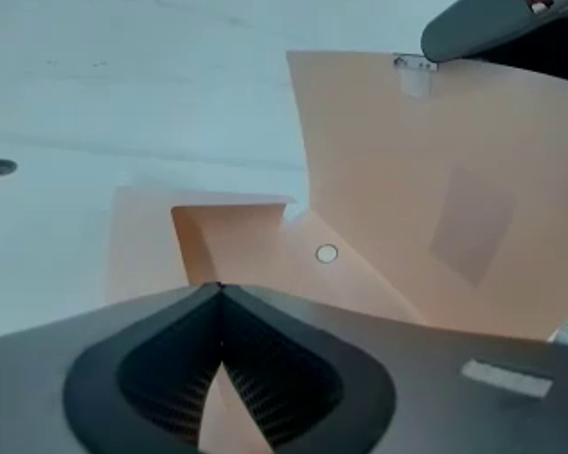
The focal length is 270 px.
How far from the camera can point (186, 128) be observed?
49.6cm

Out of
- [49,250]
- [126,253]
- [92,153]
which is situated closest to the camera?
[126,253]

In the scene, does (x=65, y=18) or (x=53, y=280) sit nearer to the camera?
(x=53, y=280)

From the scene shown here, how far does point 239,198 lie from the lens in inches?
13.34

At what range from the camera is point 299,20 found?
1.576 ft

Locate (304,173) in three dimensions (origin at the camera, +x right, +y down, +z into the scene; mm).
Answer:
(55, -135, 693)

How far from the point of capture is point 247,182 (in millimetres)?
545

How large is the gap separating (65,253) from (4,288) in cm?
7.5

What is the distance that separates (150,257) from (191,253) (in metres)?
0.099

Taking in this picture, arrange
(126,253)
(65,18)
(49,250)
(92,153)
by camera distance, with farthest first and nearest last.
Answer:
(92,153) → (65,18) → (49,250) → (126,253)

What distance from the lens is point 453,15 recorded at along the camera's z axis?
0.374 feet

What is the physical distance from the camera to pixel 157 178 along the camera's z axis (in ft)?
1.435

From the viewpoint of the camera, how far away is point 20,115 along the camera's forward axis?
32.1cm

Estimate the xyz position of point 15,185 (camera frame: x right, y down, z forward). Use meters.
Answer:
(-0.374, -0.035, 0.268)

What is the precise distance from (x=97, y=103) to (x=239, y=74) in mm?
292

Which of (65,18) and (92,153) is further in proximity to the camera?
(92,153)

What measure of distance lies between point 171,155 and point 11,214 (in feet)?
1.083

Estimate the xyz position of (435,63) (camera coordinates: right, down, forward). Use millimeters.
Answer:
(100, -94, 144)

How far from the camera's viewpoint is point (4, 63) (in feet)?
0.837

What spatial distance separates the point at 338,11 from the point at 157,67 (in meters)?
0.442

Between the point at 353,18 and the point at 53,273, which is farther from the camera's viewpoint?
the point at 353,18

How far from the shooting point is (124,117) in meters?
0.425

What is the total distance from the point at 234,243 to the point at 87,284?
0.180 meters
